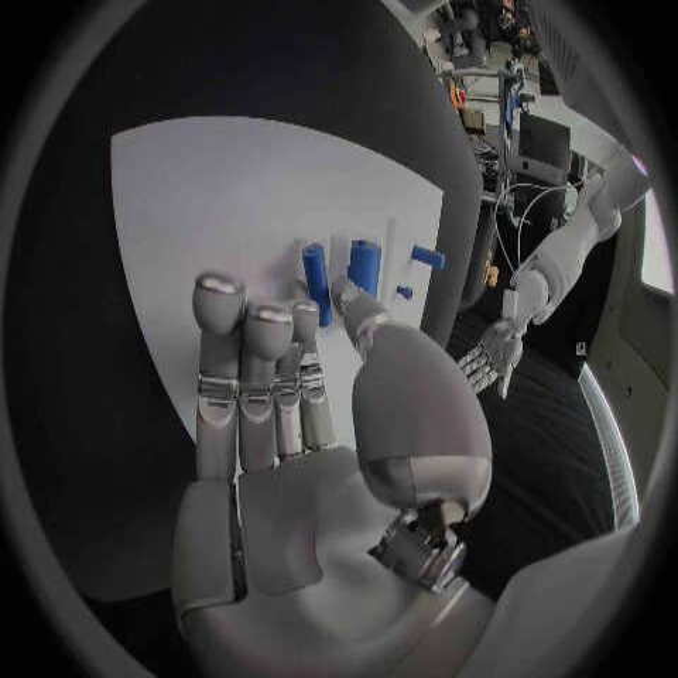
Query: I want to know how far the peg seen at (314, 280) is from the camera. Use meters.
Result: 0.131 meters
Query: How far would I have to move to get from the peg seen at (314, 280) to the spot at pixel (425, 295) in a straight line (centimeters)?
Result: 27.8 centimeters
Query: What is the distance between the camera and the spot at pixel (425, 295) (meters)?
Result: 0.333 meters
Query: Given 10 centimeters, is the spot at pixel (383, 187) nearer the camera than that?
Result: No
